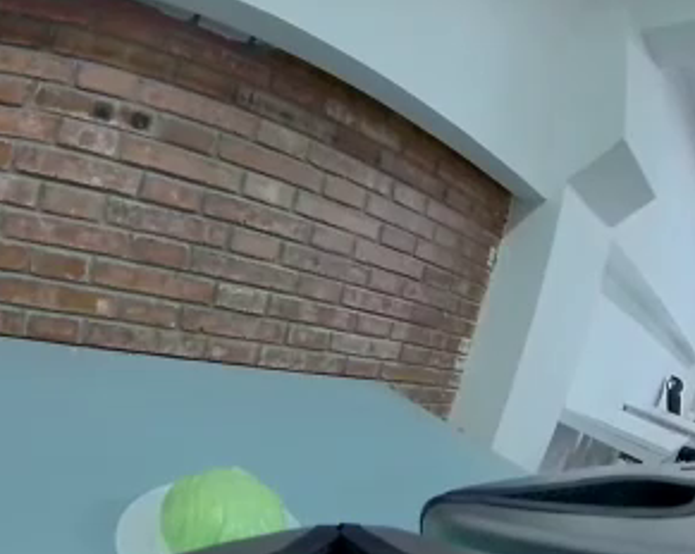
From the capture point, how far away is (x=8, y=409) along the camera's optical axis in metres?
0.305

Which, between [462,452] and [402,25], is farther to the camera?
[402,25]

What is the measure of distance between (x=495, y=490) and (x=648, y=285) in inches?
86.81

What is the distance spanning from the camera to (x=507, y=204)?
1161mm

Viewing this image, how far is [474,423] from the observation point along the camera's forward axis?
3.408 ft

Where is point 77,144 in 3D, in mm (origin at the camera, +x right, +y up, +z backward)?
(-473, 258, -556)

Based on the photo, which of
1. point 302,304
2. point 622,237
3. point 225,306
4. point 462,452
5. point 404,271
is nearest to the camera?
point 462,452

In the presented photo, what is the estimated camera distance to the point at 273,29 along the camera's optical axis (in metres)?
0.632

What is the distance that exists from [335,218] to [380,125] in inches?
10.41

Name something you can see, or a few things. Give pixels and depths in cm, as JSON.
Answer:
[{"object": "vegetable", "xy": [218, 512], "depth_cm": 18.9}]

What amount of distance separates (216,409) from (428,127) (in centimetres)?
78.8

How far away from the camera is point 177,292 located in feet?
2.200

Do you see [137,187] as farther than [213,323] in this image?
No

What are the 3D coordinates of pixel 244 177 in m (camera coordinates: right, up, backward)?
(-0.205, 0.206, -0.725)

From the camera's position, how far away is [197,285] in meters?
0.689

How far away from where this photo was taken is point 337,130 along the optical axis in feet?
2.698

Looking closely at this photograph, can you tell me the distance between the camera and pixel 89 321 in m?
0.583

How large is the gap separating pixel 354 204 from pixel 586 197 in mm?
790
